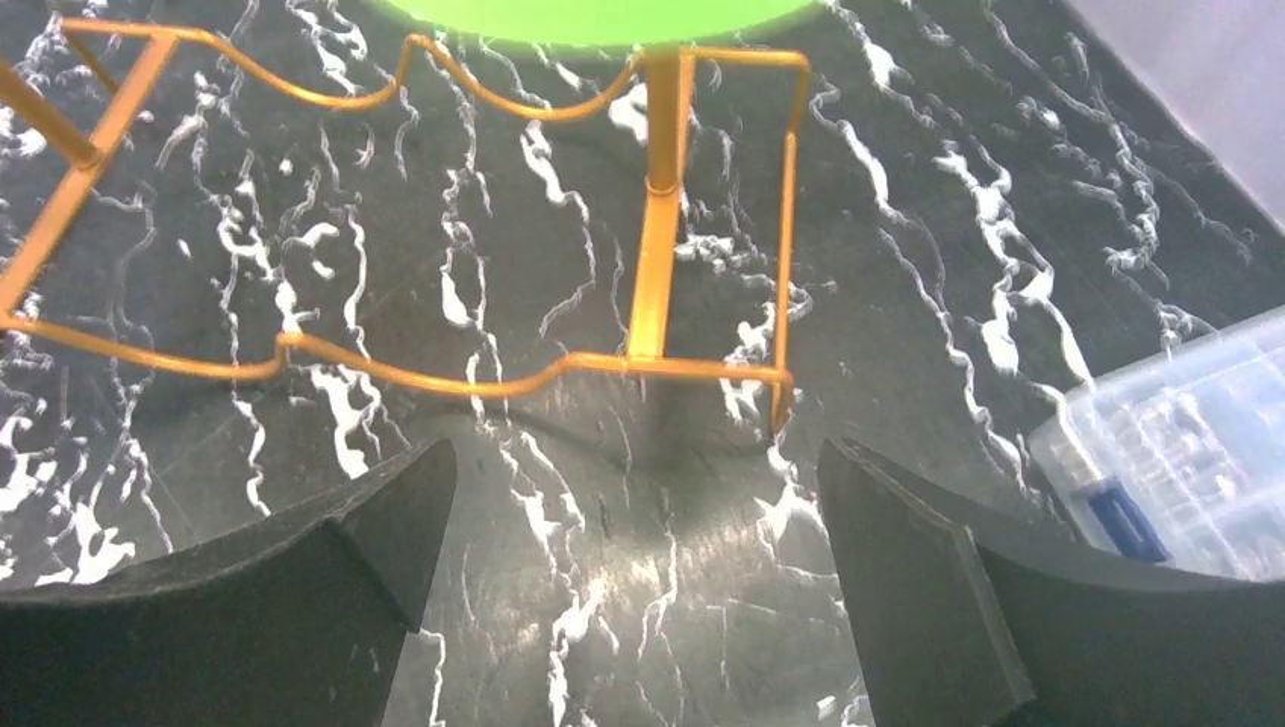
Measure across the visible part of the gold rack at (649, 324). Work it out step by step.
Real span ≈ 31.6 cm
Edge pixels: (49, 200), (791, 242)
Span in the image = √((791 − 49)² + (242 − 200)²) = 743 px
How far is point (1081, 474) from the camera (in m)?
0.23
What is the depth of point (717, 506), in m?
0.23
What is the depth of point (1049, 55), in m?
0.31
